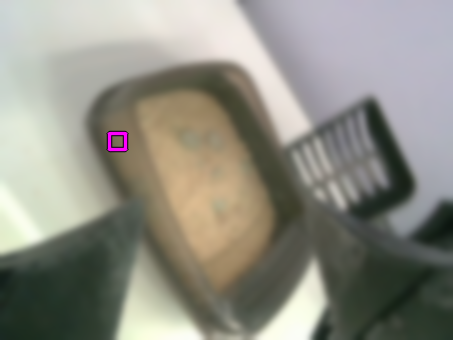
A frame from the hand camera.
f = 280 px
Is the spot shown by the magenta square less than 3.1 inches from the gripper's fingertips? No.
